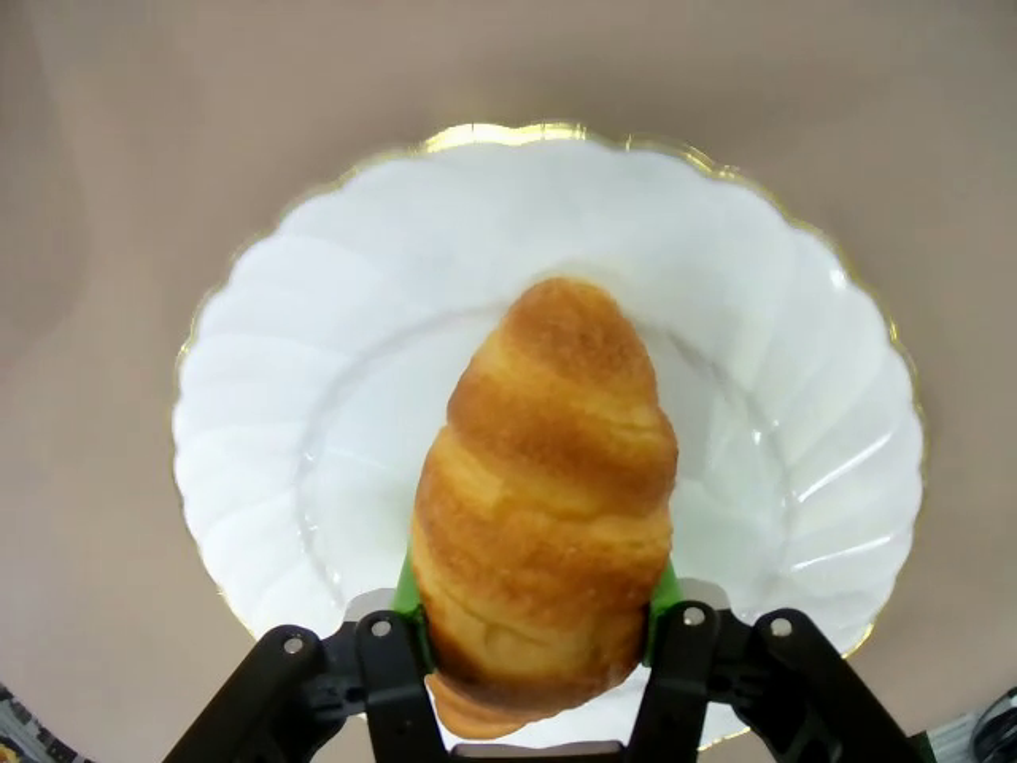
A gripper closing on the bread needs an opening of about 5.7 cm.
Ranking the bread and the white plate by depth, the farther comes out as the white plate.
